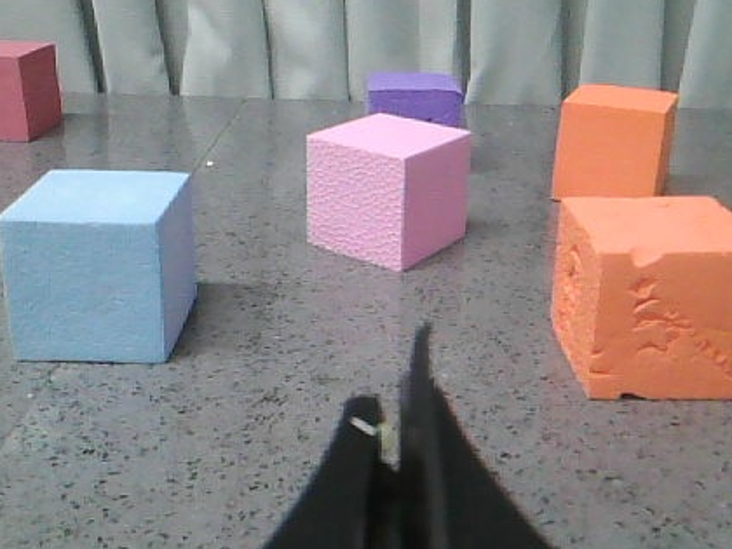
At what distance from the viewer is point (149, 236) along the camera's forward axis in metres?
0.319

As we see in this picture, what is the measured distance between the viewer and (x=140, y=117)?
0.684 m

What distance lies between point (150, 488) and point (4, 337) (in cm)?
12.6

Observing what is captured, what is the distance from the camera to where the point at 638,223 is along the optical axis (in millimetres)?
319

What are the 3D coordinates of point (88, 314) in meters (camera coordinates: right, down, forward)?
(-0.106, 0.015, 0.332)

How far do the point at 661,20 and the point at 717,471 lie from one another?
21.22 inches

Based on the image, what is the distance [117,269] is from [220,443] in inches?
3.14

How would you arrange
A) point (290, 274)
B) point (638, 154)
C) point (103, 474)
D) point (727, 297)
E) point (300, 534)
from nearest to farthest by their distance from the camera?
point (300, 534), point (103, 474), point (727, 297), point (290, 274), point (638, 154)

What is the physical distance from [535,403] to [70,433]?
0.535ft

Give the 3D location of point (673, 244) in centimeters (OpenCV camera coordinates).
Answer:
(10.8, -1.1, 30.1)

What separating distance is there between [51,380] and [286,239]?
16.1 cm

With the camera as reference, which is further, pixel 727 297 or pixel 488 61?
pixel 488 61

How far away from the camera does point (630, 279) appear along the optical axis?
11.81 inches

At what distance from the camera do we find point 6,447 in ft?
0.951

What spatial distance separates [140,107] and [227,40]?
0.311 feet

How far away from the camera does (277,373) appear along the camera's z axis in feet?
1.095

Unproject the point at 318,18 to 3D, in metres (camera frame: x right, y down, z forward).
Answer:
(-0.041, -0.220, 0.728)

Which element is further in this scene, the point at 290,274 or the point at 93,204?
the point at 290,274

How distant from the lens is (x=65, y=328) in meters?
0.334

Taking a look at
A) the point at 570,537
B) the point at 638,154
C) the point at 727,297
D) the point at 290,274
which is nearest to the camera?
the point at 570,537

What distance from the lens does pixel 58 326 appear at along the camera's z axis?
33.4 cm

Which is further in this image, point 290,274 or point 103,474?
point 290,274

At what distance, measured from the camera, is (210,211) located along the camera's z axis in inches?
19.49
